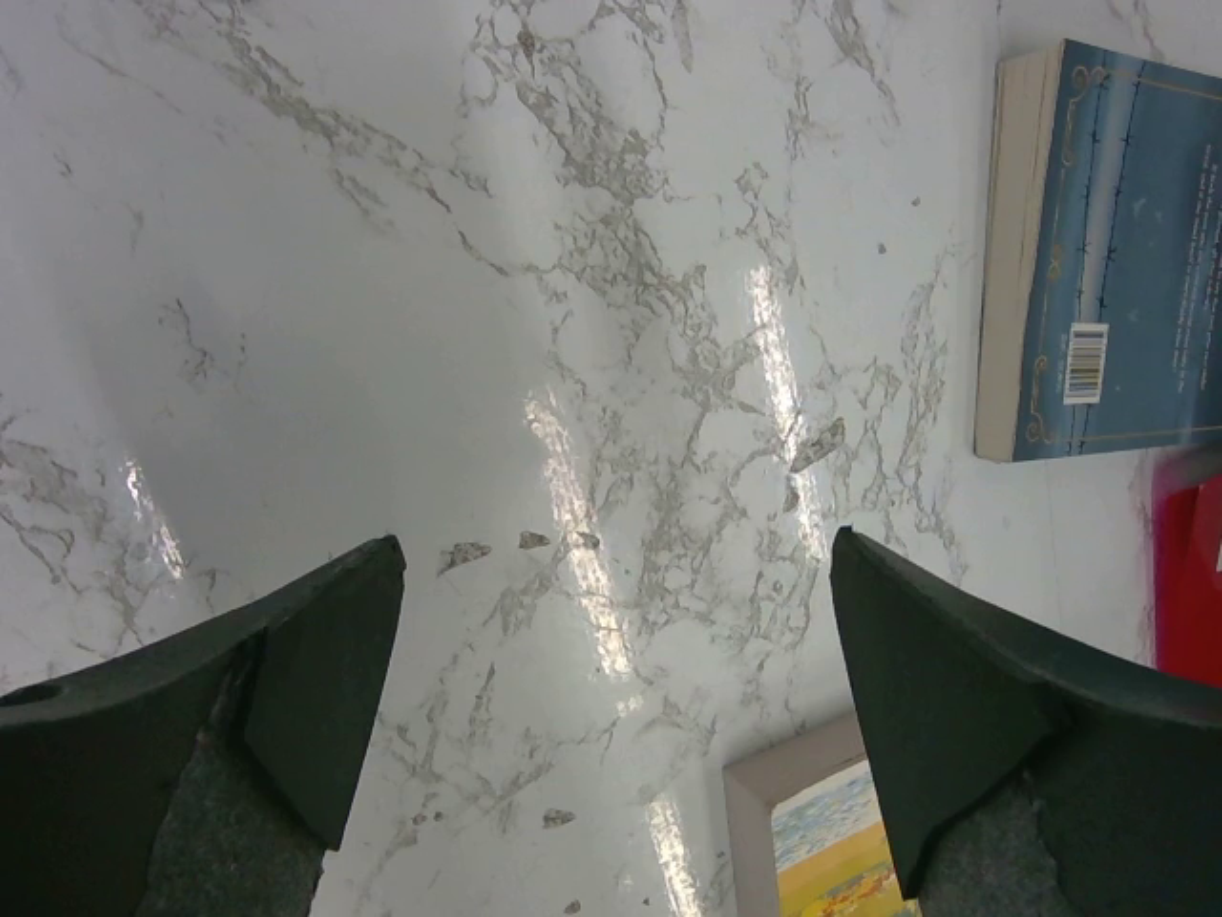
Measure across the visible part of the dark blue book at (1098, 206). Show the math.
Actual size ≈ 14.7 cm
Edge pixels: (1098, 48), (1098, 451)
Size in pixels = 451 − 48 = 403 px
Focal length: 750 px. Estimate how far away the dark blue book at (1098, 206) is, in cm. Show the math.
Depth = focal length × actual size / size in pixels = 750 × 14.7 / 403 = 27.4 cm
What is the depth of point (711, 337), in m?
0.234
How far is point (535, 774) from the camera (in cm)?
22.8
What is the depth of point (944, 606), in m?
0.103
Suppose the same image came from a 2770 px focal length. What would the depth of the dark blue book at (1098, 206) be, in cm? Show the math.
Depth = focal length × actual size / size in pixels = 2770 × 14.7 / 403 = 101.0 cm
